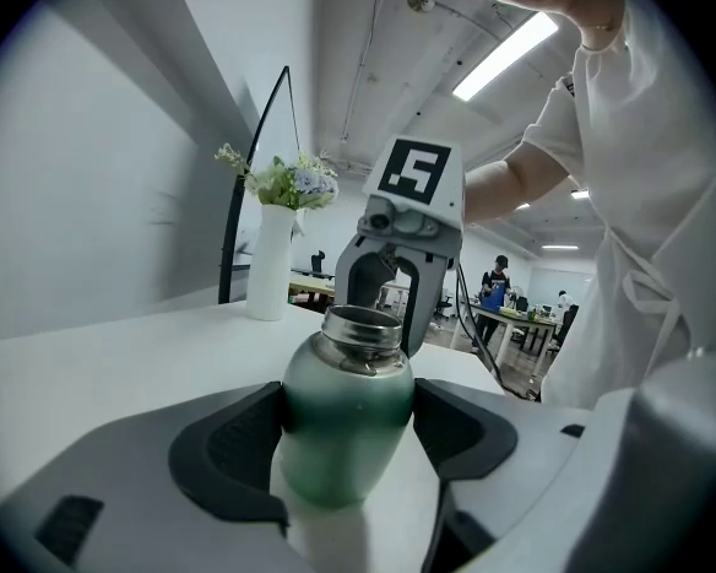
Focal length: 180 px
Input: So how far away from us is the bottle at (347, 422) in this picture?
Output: 7.9 centimeters.
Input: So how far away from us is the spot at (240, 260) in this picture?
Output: 63.4 centimeters.
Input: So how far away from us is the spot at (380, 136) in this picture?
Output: 292.9 centimeters.
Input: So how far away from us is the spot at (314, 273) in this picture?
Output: 372.6 centimeters.
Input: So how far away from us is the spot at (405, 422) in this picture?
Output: 9.2 centimeters.
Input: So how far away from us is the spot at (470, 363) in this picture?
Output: 34.3 centimeters.
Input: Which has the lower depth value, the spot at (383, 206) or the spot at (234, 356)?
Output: The spot at (383, 206).
